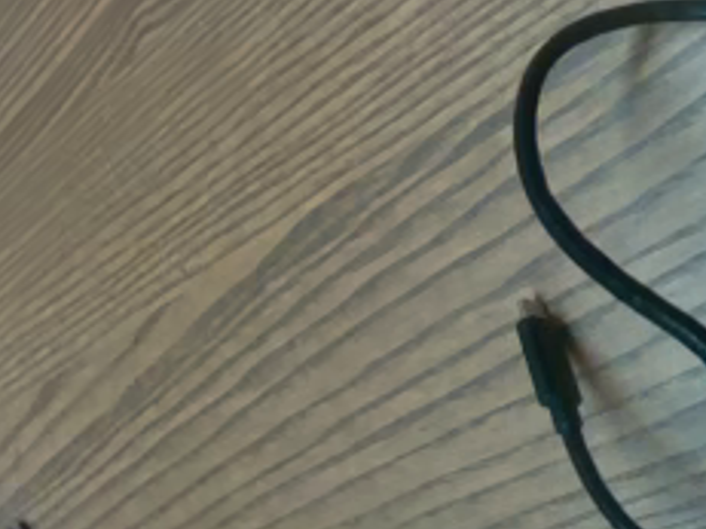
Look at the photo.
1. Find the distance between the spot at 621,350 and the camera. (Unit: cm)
Roughly 23.5 cm
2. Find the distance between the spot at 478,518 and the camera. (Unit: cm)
Roughly 26.8 cm
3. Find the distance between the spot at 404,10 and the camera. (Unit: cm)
Roughly 26.5 cm
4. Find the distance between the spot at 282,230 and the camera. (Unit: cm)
Roughly 30.4 cm
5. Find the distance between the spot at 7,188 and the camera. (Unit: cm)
Roughly 40.1 cm
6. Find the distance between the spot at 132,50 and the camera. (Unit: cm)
Roughly 34.1 cm
